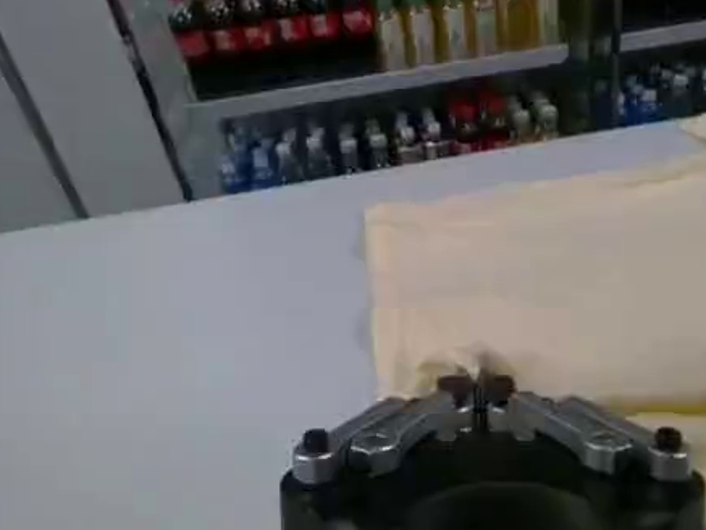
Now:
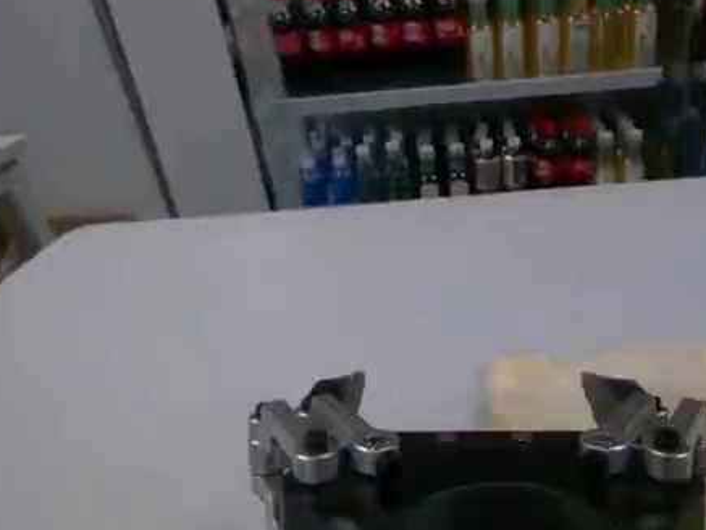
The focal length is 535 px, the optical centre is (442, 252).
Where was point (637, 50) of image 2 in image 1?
[542, 30]
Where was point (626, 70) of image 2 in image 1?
[533, 49]
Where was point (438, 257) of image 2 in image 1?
[346, 231]
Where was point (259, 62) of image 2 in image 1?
[164, 66]
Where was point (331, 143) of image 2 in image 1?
[252, 144]
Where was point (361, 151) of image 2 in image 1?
[281, 149]
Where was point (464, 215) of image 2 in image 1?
[372, 190]
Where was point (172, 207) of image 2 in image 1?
hidden
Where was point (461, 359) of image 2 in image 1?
[367, 318]
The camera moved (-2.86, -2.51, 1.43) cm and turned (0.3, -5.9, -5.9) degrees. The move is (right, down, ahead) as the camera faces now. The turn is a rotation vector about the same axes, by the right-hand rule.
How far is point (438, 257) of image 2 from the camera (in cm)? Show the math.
Same point in image 1: (346, 231)
Lens distortion: small
Without the rotation = (346, 231) rotated by (-0.3, 5.9, 5.9) degrees = (404, 227)
Parallax in x = 404 - 438 = -34 px
Pixels from centre = 404 - 442 = -38 px
Depth = (focal length · move right - pixels from centre · move ahead) / parallax = (535 · (-2.86) - (-38) · 1.43) / (-34) = (-1530.1 - (-54.34)) / (-34) = -1475.76 / (-34) = 43.4 cm
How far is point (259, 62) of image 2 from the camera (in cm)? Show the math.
Same point in image 1: (164, 66)
Lens distortion: small
Without the rotation = (164, 66) rotated by (-0.3, 5.9, 5.9) degrees = (250, 54)
Parallax in x = 250 - 259 = -9 px, too small to triangulate
Depth ≈ 117.4 cm
